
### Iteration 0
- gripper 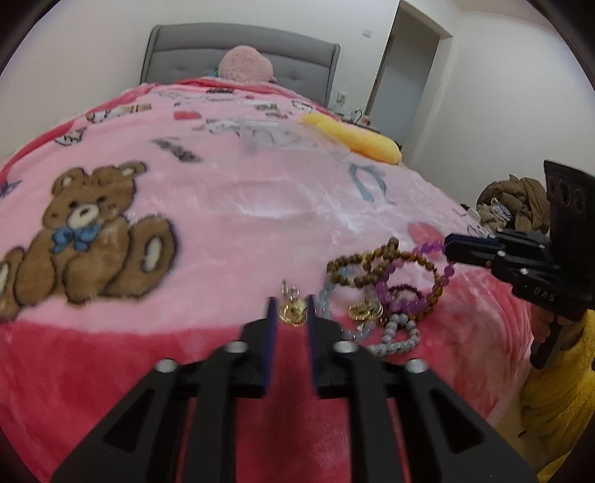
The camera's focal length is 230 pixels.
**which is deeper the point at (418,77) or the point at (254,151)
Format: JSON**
{"result": "point at (418,77)"}


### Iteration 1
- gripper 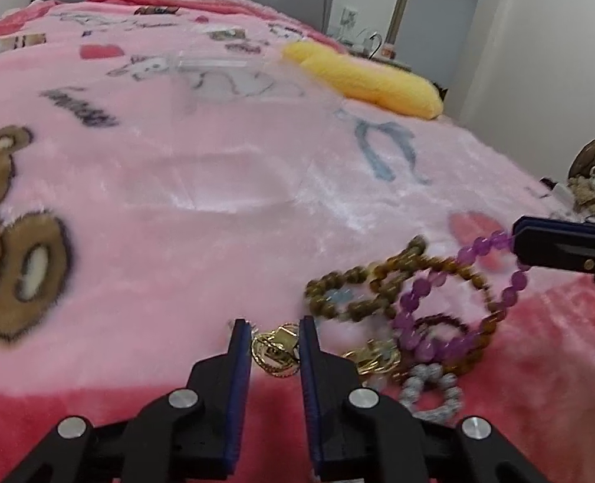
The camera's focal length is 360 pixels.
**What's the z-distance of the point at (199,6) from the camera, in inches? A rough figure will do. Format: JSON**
{"result_in": 47}

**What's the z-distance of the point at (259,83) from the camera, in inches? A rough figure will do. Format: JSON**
{"result_in": 19}

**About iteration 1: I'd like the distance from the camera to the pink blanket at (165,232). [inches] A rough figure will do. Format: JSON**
{"result_in": 7}

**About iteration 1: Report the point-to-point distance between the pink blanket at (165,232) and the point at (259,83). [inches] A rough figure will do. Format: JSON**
{"result_in": 14}

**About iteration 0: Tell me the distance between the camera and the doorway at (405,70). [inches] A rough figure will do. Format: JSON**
{"result_in": 98}

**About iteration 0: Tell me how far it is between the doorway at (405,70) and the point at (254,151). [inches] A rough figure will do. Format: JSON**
{"result_in": 155}

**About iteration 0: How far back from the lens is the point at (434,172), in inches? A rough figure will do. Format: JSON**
{"result_in": 82}

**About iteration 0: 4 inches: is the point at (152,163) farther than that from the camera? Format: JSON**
{"result": true}

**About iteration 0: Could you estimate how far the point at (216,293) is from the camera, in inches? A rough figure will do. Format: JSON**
{"result_in": 5}

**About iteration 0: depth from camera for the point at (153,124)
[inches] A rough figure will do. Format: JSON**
{"result_in": 15}

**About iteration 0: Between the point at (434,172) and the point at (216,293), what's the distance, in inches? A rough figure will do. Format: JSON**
{"result_in": 106}

